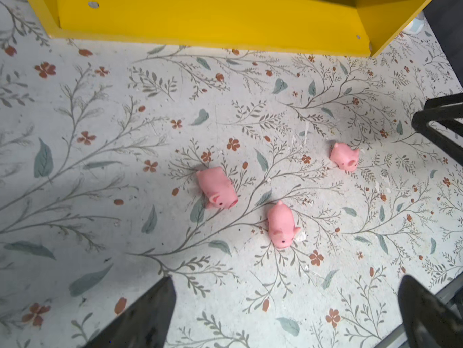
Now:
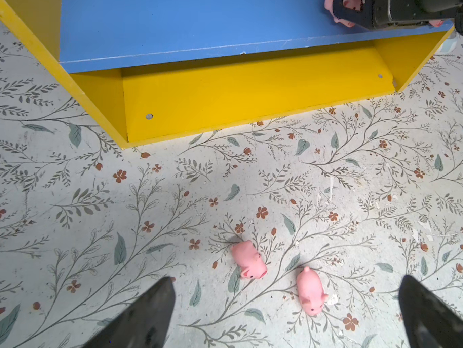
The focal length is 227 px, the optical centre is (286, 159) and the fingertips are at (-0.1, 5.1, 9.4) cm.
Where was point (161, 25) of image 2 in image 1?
out of view
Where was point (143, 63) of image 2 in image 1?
out of view
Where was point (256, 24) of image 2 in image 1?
out of view
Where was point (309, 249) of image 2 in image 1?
[281, 187]
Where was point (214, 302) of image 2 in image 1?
[173, 230]
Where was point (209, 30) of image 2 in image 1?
out of view
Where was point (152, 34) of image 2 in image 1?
out of view
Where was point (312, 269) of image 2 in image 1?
[285, 204]
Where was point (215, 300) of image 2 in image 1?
[174, 229]
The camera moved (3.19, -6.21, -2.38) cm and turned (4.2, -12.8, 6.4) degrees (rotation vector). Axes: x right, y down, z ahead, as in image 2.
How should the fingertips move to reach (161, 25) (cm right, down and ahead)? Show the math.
In image 1: out of view, so can't triangulate
Depth ≈ 23.7 cm
Right of the camera ≈ -13.1 cm
Down from the camera ≈ -13.1 cm
Offset = (right, down, depth) - fingertips = (-13.1, -13.1, 23.7) - (-0.1, 5.1, 9.4) = (-13.0, -18.2, 14.3) cm
If I closed now, would that point be between the fingertips? no
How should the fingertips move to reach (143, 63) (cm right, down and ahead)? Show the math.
In image 1: out of view, so can't triangulate
Depth ≈ 22.5 cm
Right of the camera ≈ -14.2 cm
Down from the camera ≈ -8.9 cm
Offset = (right, down, depth) - fingertips = (-14.2, -8.9, 22.5) - (-0.1, 5.1, 9.4) = (-14.1, -14.0, 13.1) cm
If I closed now, would that point be between the fingertips? no
